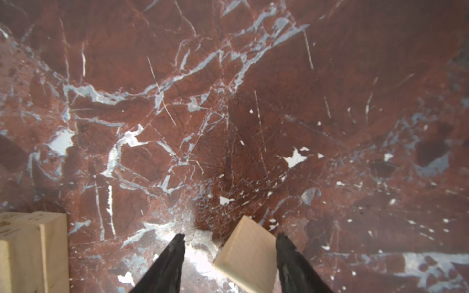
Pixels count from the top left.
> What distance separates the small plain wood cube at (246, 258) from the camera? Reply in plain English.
The small plain wood cube at (246, 258) sits about 9 centimetres away.
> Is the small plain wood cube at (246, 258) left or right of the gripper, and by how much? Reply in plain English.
That's 1 centimetre to the right.
